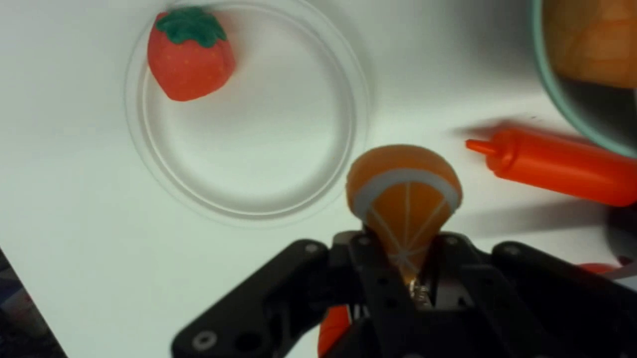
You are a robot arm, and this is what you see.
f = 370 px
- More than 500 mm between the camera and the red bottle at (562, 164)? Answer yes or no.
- no
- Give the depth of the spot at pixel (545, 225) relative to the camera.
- 286 mm
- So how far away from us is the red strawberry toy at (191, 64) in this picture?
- 218 mm
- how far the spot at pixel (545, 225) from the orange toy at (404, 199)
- 211 mm
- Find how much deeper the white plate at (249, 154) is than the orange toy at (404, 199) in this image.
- 148 mm
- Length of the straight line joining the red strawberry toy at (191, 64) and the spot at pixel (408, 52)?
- 139 mm
